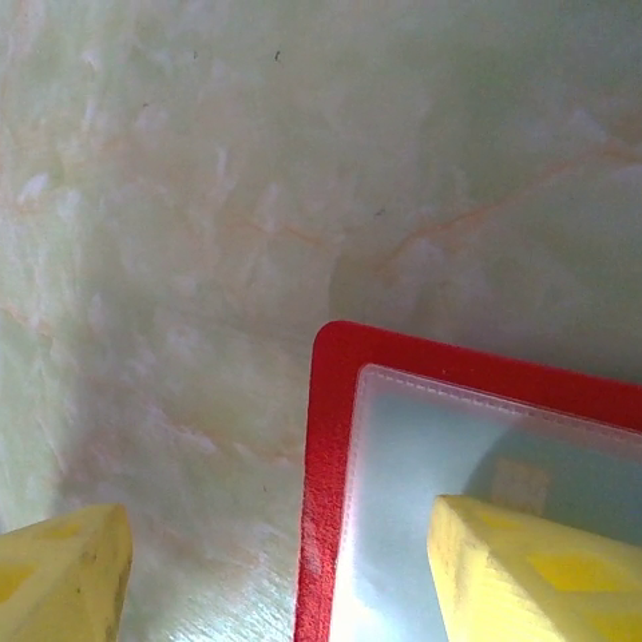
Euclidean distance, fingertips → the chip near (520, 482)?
42mm
